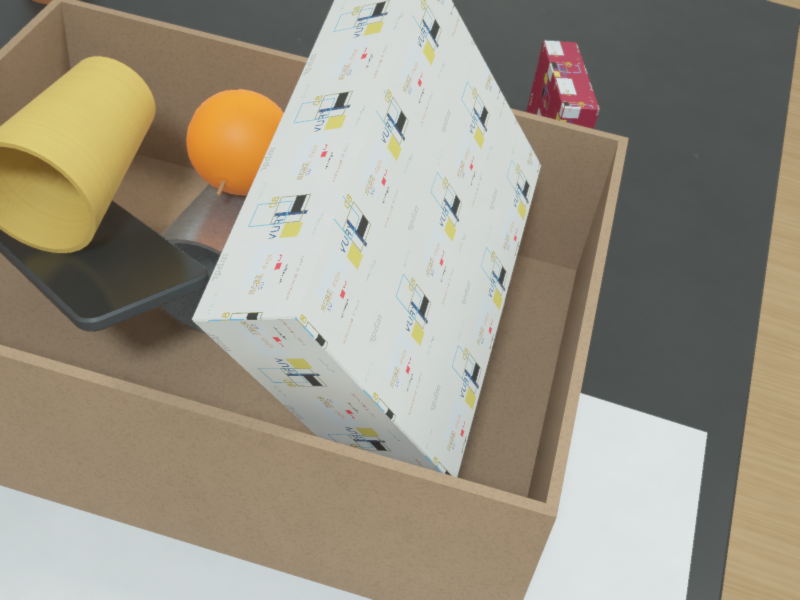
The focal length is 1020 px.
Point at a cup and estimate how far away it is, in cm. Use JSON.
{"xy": [79, 144], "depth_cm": 55.8}
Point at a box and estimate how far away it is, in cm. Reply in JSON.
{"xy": [379, 235], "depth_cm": 47.4}
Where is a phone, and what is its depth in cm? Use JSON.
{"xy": [109, 272], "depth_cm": 57.0}
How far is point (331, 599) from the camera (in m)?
0.546
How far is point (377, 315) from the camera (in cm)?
47.1
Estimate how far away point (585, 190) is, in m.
0.693
